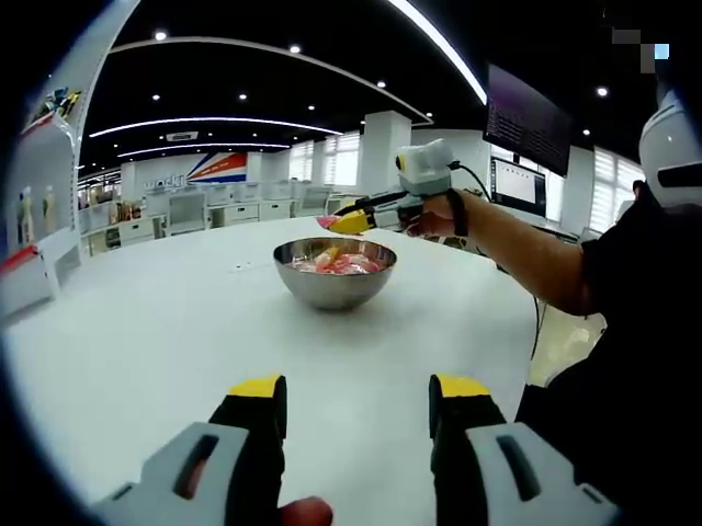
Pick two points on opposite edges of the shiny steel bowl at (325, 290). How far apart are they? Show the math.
Physical span ≈ 15.3 cm
Edges: (280, 273), (389, 273)
Apparent span = 389 - 280 = 109 px
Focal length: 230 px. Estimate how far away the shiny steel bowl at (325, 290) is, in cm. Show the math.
Distance = focal length × physical span / apparent span = 230 × 15.3 / 109 = 32.3 cm
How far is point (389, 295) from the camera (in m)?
0.442
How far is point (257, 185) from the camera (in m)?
2.252
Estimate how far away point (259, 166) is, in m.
6.250
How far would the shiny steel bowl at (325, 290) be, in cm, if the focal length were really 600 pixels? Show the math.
Distance = focal length × physical span / apparent span = 600 × 15.3 / 109 = 84.2 cm
